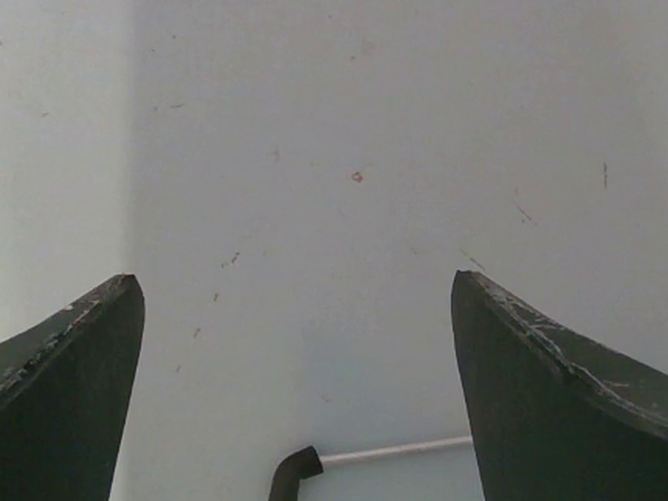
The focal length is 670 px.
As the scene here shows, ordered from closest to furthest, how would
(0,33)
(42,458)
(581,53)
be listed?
1. (42,458)
2. (0,33)
3. (581,53)

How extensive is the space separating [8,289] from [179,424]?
8.0 cm

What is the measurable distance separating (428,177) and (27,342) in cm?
19.0

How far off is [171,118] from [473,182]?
12.1 centimetres

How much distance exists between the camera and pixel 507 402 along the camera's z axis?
0.372 feet

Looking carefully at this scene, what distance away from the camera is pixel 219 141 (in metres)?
0.251

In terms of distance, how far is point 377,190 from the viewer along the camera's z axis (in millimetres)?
262

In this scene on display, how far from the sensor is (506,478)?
0.116m

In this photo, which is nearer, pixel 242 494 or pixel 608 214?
pixel 242 494

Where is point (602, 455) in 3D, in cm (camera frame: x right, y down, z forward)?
(3.1, 2.3, 7.9)

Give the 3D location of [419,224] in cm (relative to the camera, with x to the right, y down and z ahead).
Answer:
(3.3, -1.1, 26.6)

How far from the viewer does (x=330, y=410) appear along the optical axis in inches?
10.32

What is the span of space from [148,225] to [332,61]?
0.313 ft

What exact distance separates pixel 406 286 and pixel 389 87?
0.258 feet

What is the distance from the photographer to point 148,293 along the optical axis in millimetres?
249

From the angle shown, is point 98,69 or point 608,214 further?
point 608,214

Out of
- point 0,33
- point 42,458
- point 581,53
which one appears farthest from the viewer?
point 581,53

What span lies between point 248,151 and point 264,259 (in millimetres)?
42

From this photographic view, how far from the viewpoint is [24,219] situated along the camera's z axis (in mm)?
240

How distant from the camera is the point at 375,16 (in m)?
0.260

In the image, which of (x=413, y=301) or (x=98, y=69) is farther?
(x=413, y=301)

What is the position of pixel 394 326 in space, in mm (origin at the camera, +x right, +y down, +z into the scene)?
(23, 29, 265)

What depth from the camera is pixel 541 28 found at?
272mm
